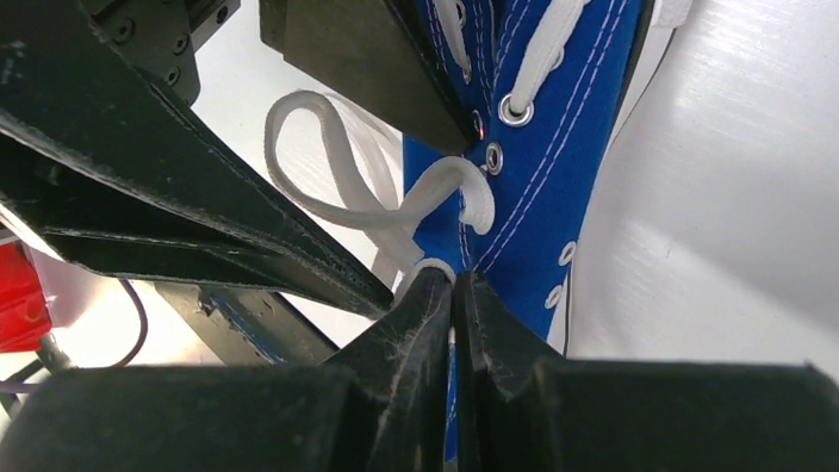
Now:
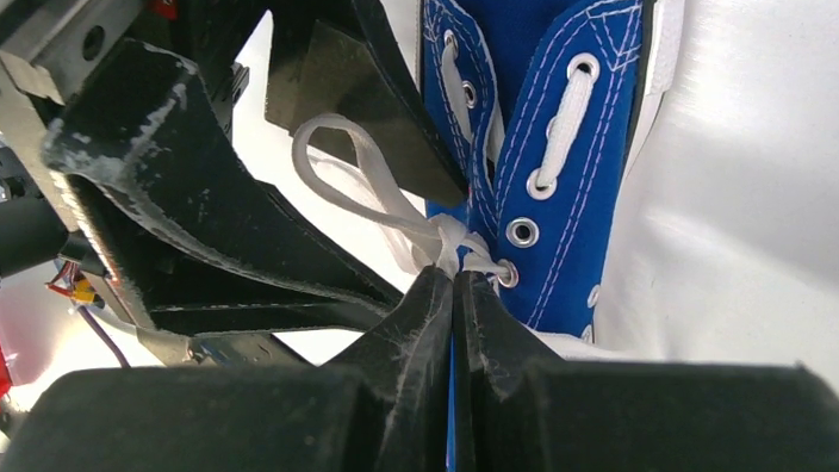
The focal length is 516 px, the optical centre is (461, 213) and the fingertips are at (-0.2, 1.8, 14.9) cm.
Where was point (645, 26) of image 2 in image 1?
out of view
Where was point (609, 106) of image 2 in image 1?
[606, 32]
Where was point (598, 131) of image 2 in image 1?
[590, 61]
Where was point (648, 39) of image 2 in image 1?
out of view
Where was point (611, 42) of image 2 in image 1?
out of view
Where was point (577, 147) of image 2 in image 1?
[561, 75]
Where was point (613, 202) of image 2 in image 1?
[600, 149]
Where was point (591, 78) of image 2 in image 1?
out of view
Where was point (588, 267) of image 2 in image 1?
[562, 219]
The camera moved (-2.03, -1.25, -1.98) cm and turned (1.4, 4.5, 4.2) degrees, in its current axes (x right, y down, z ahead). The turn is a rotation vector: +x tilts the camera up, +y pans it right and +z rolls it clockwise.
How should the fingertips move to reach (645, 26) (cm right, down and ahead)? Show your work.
Match in image 1: out of view, so can't triangulate
Estimated depth ≈ 14.4 cm
Right of the camera = (x - centre x) * depth / focal length = (645 - 461) * 14.4 / 516 = 5.1 cm
Down from the camera = (y - centre y) * depth / focal length = (26 - 213) * 14.4 / 516 = -5.2 cm
Offset = (right, down, depth) - fingertips = (5.1, -5.2, 14.4) - (-0.2, 1.8, 14.9) = (5.3, -7.0, -0.5) cm
Would closing now pinch that exact spot? no
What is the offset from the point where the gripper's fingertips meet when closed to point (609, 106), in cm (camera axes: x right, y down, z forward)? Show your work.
Match in image 1: (606, 32)
Lens distortion: small
With the camera's turn undone = (606, 32) rotated by (-1.4, -4.5, -4.2) degrees = (549, 41)
Shift in y = 41 - 106 = -65 px
Pixels from centre = 41 - 213 = -172 px
Depth = (focal length * move down - pixels from centre * move ahead) / shift = (516 * (-1.25) - (-172) * (-1.98)) / (-65) = (-645 - 340.56) / (-65) = -985.56 / (-65) = 15.2 cm
Right of the camera = (x - centre x) * depth / focal length = (609 - 461) * 15.2 / 516 = 4.4 cm
Down from the camera = (y - centre y) * depth / focal length = (106 - 213) * 15.2 / 516 = -3.2 cm
Offset = (right, down, depth) - fingertips = (4.4, -3.2, 15.2) - (-0.2, 1.8, 14.9) = (4.6, -5.0, 0.3) cm
Would closing now pinch that exact spot? no
